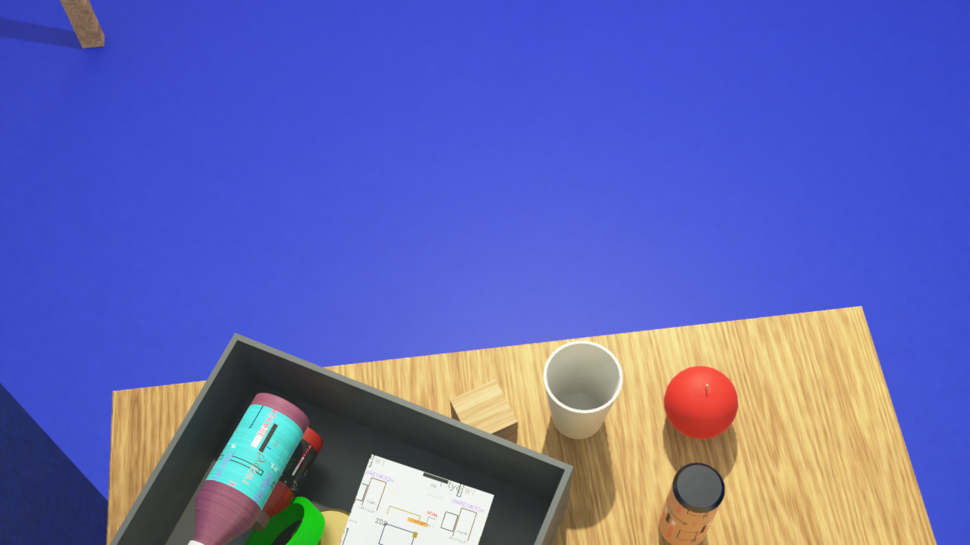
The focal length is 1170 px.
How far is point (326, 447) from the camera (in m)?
1.353
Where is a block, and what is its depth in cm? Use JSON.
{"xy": [486, 411], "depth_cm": 131.4}
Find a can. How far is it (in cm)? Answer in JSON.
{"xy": [691, 504], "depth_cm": 117.8}
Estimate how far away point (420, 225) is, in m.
2.498
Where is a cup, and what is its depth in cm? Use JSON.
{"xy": [581, 387], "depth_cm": 137.1}
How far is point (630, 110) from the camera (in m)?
2.639
